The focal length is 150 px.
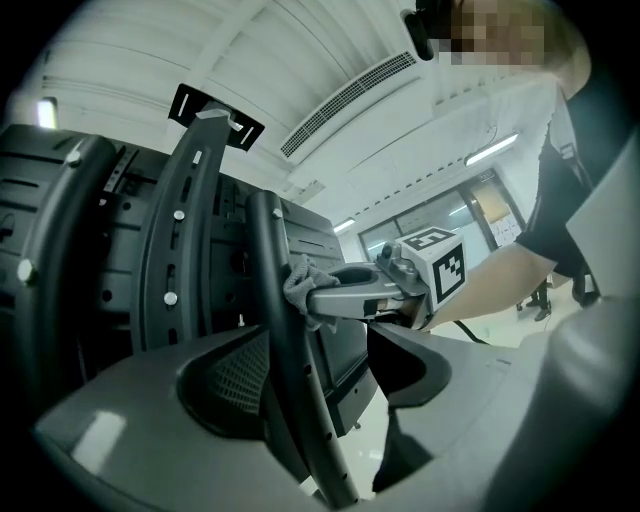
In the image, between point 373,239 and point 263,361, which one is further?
point 373,239

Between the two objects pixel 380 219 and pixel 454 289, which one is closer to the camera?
pixel 454 289

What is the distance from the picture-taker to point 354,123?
1043 millimetres

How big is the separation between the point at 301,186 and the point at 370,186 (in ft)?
4.784

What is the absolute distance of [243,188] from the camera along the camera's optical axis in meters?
0.356

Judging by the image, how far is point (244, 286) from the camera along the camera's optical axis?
16.9 centimetres

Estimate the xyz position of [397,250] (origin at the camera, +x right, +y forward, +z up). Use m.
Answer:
(0.098, 0.177, 0.003)

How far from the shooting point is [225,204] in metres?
0.243

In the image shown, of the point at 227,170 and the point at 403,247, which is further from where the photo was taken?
the point at 227,170

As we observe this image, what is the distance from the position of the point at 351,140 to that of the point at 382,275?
4.997 ft

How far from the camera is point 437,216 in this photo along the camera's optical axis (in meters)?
2.781

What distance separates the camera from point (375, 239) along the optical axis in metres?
3.559

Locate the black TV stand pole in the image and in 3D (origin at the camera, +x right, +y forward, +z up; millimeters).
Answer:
(272, 301), at (-48, 147, -50)

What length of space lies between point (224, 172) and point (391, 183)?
270.8 cm

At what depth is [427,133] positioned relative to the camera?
1.491 m

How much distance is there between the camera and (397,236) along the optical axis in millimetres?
3266

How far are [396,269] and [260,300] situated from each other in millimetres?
154

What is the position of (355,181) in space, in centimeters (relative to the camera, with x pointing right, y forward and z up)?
(59.5, 230.5, 116.7)
